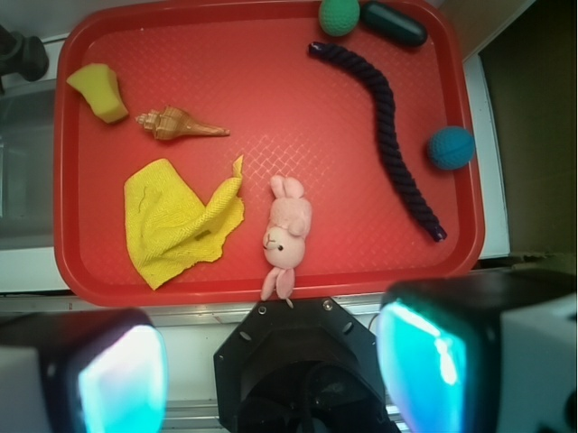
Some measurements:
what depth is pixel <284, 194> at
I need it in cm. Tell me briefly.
About 26.1 centimeters.
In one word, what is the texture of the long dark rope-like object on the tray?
Twisted
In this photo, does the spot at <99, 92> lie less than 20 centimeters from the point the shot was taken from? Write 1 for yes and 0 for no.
0
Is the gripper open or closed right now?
The gripper is open, with its two fingers spread apart.
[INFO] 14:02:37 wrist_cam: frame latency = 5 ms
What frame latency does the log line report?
The log line reports a frame latency of 5 ms.
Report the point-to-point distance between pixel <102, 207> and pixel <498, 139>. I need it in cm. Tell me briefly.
Looks like 40.8 centimeters.
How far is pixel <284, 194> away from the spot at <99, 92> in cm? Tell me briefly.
About 19.2 centimeters.
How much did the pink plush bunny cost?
Can't tell from the photo.
